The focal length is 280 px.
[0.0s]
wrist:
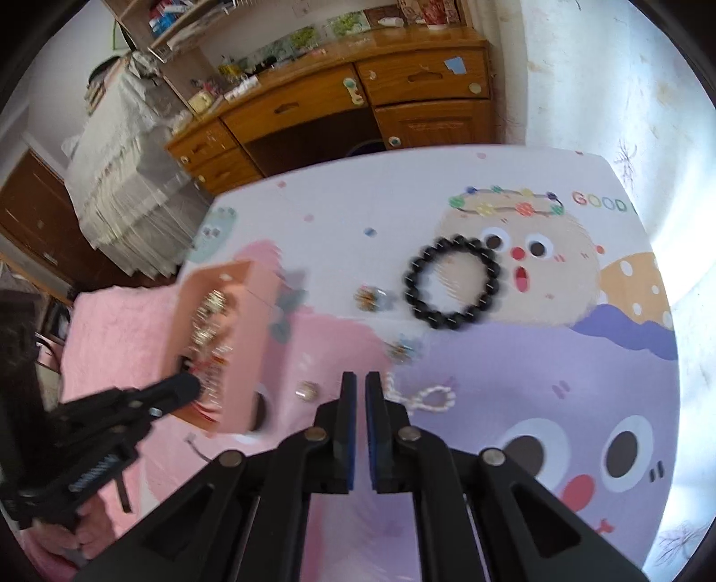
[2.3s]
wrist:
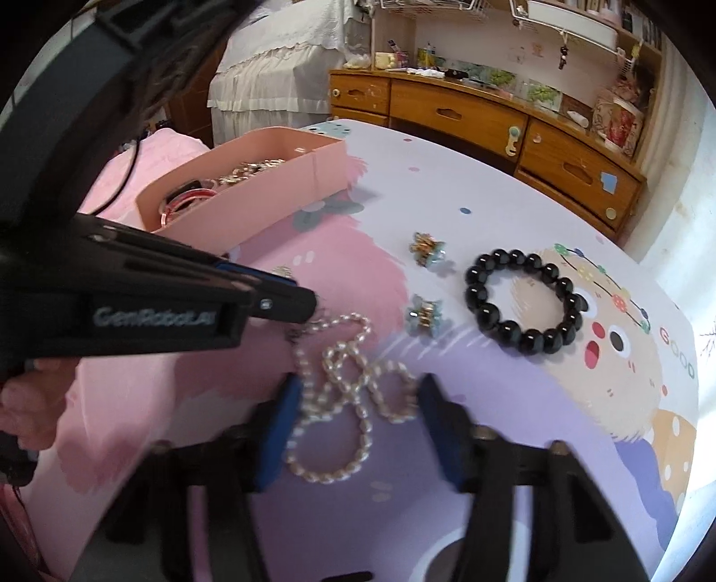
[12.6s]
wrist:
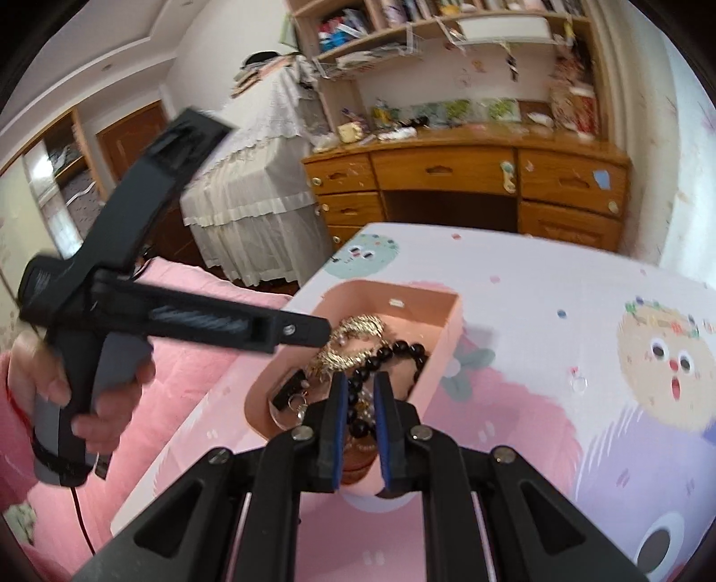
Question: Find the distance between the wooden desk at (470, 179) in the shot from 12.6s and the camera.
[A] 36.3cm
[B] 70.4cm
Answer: B

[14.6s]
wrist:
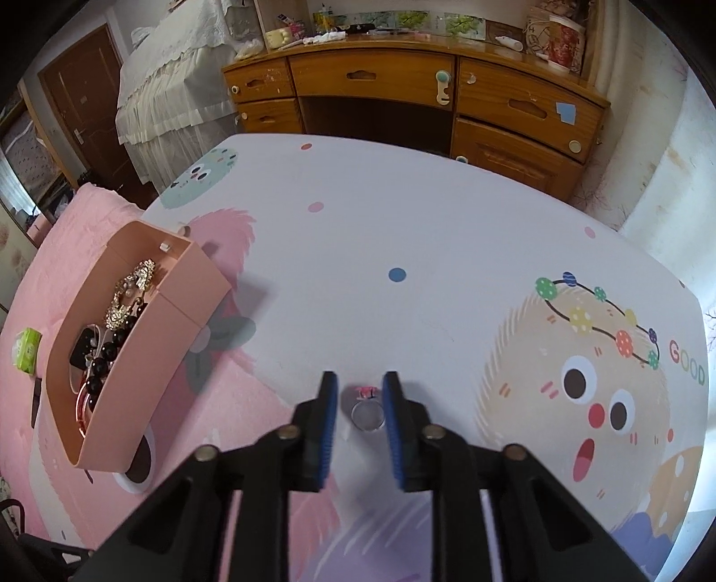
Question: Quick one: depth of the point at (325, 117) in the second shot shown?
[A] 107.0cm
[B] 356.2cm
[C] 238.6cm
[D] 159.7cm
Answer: A

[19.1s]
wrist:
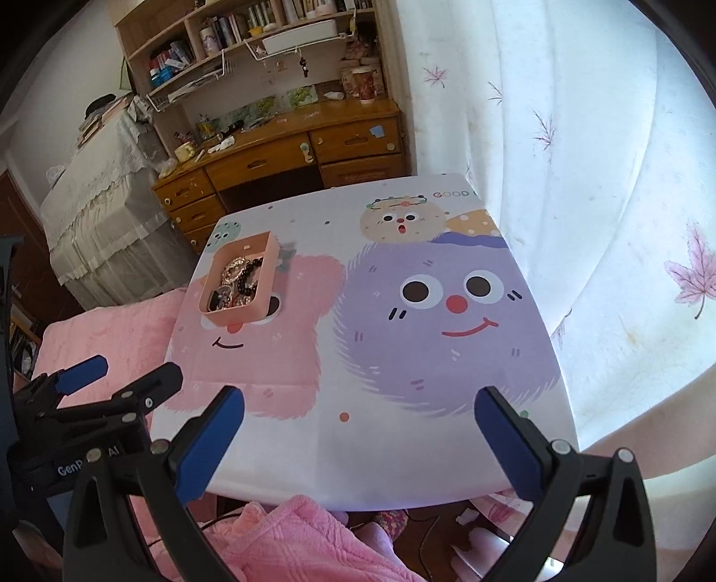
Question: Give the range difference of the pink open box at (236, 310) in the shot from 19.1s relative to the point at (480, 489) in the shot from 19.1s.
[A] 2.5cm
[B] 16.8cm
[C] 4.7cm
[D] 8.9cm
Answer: B

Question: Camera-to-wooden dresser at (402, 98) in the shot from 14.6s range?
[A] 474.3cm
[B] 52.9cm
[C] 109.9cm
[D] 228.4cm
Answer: B

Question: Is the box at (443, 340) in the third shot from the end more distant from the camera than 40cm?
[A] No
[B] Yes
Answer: A

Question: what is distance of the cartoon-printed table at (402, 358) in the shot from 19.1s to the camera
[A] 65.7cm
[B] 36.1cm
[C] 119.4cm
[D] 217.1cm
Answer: B

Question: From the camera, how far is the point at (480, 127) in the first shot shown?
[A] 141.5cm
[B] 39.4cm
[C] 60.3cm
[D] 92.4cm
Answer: C

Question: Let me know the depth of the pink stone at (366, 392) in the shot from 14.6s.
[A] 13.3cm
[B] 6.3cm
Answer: A

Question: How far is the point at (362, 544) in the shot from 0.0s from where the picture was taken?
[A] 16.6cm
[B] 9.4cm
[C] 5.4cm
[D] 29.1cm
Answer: A

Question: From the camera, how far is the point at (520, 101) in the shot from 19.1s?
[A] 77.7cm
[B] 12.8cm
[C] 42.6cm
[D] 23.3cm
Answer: D

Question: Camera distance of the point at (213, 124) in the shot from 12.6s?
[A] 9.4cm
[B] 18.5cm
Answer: A

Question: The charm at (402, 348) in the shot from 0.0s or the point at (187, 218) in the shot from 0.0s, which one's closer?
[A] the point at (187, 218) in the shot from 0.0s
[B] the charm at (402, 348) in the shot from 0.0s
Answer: B

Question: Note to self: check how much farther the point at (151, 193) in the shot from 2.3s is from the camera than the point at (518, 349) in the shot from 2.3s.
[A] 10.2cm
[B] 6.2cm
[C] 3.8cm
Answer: B

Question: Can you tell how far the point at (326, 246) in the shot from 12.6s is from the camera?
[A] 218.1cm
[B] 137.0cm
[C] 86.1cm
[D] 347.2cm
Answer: B

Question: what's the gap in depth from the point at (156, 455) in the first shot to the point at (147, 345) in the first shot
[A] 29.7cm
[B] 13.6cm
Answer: A

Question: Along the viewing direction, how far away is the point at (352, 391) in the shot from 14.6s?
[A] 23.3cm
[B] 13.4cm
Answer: B

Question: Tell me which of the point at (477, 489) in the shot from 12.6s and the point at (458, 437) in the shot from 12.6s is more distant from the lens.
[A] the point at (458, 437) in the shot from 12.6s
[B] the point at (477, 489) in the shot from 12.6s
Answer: A

